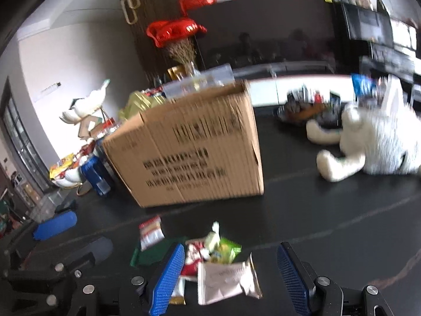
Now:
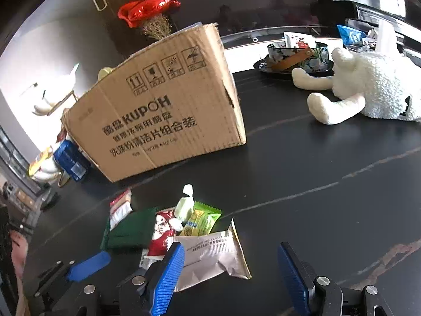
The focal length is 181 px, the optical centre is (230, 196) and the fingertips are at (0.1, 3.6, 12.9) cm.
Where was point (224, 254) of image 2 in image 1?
[243, 278]
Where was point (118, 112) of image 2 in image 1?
[160, 153]
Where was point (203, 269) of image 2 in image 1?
[227, 288]
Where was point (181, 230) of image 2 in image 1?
[209, 258]
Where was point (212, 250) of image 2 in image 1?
[235, 275]
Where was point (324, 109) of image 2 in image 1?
[329, 169]
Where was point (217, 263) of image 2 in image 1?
[238, 285]
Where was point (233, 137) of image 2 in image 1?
[254, 188]
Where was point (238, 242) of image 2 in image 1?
[253, 270]
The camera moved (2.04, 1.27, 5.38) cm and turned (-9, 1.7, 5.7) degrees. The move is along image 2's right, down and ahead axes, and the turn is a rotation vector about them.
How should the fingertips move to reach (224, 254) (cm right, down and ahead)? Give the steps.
In image 1: (243, 278)
Lens distortion: too large to triangulate
Depth by eye ~ 12.6 cm
Right of the camera ~ -0.5 cm
Down from the camera ~ 4.2 cm
Offset = (right, down, depth) - fingertips = (-0.5, 4.2, 12.6) - (0.1, 3.6, 12.9) = (-0.6, 0.6, -0.3) cm
Between the fingers? yes
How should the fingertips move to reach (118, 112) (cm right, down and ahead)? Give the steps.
In image 1: (160, 153)
Lens distortion: too large to triangulate
Depth by eye ~ 16.3 cm
Right of the camera ~ -13.0 cm
Down from the camera ~ -9.7 cm
Offset = (right, down, depth) - fingertips = (-13.0, -9.7, 16.3) - (0.1, 3.6, 12.9) = (-13.1, -13.3, 3.4) cm
Between the fingers? no
